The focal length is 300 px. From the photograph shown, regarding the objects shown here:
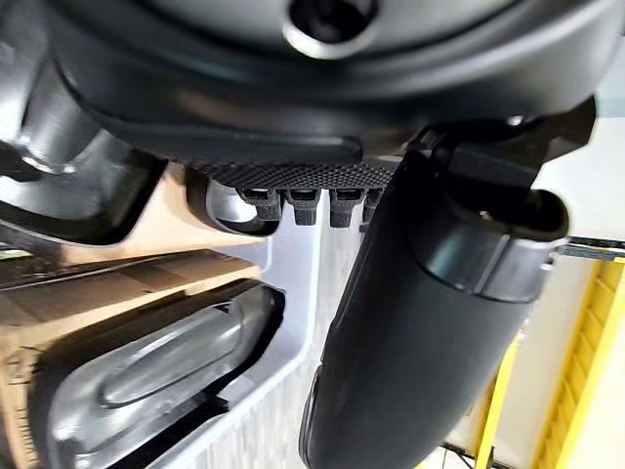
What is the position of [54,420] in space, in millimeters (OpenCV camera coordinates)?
(-209, 132, 223)

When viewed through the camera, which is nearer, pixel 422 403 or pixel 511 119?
pixel 511 119

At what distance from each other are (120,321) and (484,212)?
12.51 inches

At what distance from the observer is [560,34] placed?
40 mm

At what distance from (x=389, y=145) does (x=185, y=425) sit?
15.50 inches

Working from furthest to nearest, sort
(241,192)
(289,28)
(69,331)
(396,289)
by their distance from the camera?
(69,331), (241,192), (396,289), (289,28)

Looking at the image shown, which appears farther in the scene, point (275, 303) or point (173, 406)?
point (275, 303)

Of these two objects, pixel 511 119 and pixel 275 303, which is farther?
pixel 275 303

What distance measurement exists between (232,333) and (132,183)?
214 millimetres

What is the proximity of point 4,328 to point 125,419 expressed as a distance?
14.2cm

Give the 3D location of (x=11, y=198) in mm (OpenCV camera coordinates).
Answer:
(-243, -38, 224)

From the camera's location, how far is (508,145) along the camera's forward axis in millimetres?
62

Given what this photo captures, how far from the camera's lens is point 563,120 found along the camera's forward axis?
60mm

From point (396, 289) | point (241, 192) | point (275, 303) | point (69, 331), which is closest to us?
point (396, 289)

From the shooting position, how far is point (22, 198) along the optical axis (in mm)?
229

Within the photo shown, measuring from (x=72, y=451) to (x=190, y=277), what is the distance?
0.589 ft

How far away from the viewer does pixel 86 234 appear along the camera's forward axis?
0.271m

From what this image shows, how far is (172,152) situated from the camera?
65mm

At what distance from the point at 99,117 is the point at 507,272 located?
89 mm

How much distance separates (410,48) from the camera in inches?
1.77

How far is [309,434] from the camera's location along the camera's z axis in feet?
0.355

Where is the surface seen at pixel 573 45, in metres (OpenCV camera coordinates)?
(0.036, -0.029, 0.042)

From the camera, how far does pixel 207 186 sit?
0.344 meters
